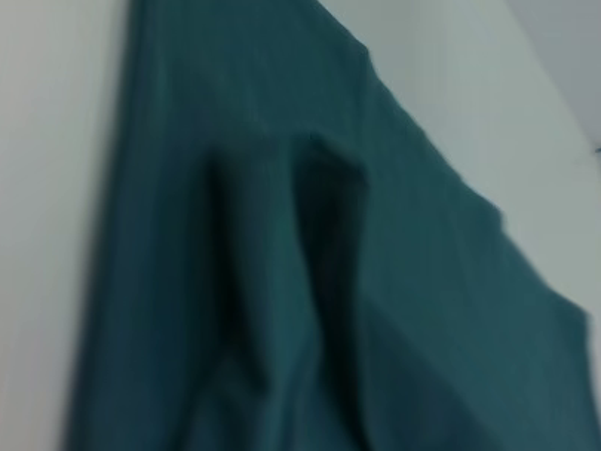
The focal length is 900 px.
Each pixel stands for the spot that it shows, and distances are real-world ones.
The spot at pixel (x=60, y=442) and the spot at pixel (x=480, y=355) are 34.7 cm apart.
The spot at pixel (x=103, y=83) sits 30.7 cm from the camera.
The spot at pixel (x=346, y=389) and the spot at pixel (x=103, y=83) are 14.4 cm apart.
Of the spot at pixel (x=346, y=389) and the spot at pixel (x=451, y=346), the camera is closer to the spot at pixel (x=346, y=389).
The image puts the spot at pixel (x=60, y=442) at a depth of 23.4 cm.
